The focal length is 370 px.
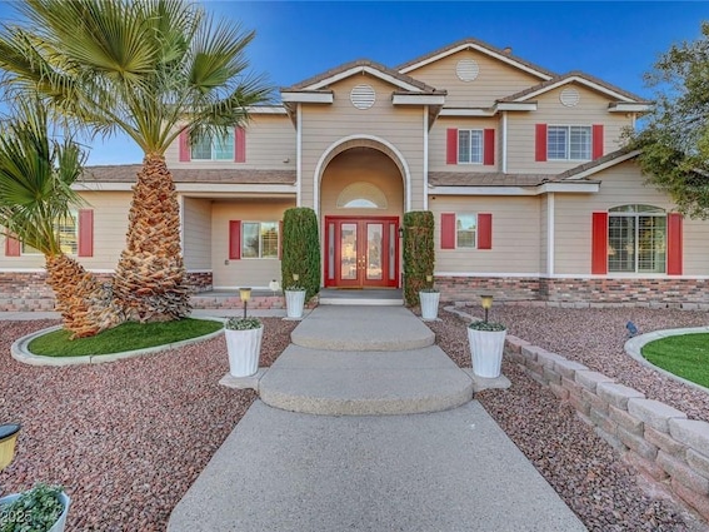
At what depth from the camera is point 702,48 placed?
9.05 meters

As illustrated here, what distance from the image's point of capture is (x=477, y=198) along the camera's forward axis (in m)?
12.0

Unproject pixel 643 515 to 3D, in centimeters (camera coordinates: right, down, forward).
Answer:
(208, 179, 260)

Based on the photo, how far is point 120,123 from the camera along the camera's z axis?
22.6 ft

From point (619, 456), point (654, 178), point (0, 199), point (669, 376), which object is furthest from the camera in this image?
point (654, 178)

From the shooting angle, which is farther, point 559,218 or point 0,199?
point 559,218

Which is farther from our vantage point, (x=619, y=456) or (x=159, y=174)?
(x=159, y=174)

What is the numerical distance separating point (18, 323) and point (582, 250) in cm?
1552

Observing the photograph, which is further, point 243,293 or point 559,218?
point 559,218

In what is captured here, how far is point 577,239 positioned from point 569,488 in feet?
33.6

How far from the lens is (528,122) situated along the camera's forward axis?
13538 millimetres

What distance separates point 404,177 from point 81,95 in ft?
25.0

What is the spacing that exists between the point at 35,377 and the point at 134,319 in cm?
194

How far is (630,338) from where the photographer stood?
669cm

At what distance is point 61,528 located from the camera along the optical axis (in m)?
2.06

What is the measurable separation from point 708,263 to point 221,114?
14.2 m

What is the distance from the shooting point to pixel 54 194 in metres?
5.86

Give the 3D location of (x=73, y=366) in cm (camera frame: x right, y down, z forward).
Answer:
(-439, 156, 584)

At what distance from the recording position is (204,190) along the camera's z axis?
1160cm

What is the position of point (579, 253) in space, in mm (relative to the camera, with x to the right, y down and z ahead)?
(7012, -393, 11261)

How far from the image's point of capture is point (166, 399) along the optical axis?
4480 mm

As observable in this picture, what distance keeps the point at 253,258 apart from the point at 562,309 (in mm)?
10407

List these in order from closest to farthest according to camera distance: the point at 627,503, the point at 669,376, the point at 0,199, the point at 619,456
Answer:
1. the point at 627,503
2. the point at 619,456
3. the point at 669,376
4. the point at 0,199
